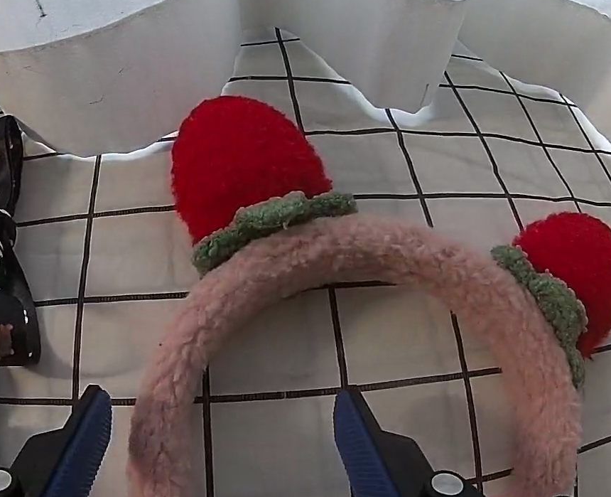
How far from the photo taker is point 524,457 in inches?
5.07

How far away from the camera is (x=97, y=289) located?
0.153 metres

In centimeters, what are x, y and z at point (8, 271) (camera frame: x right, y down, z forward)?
(-11.2, 0.7, 13.9)

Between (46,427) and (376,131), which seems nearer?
(46,427)

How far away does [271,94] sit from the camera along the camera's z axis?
0.701 ft

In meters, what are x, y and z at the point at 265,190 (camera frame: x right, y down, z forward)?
(-0.013, -0.019, 0.144)

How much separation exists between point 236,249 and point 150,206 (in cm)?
6.1

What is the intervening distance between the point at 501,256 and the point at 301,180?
0.239 ft

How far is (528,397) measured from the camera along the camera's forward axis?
13.3 centimetres

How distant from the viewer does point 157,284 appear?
0.157 meters

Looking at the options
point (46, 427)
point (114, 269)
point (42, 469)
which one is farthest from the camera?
point (114, 269)

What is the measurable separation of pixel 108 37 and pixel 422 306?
0.152 m

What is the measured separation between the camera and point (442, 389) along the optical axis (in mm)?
149

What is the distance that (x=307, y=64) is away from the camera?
0.228 metres

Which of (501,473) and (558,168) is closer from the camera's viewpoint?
(501,473)

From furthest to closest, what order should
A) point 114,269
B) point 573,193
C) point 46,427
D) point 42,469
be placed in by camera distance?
point 573,193, point 114,269, point 46,427, point 42,469

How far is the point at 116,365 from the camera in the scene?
14.0cm

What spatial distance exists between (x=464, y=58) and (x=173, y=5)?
18.8cm

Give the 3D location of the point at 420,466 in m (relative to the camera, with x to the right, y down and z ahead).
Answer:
(0.026, 0.045, 0.084)

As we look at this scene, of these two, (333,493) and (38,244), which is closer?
(333,493)

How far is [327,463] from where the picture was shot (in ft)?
0.434

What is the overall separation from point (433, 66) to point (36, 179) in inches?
7.57
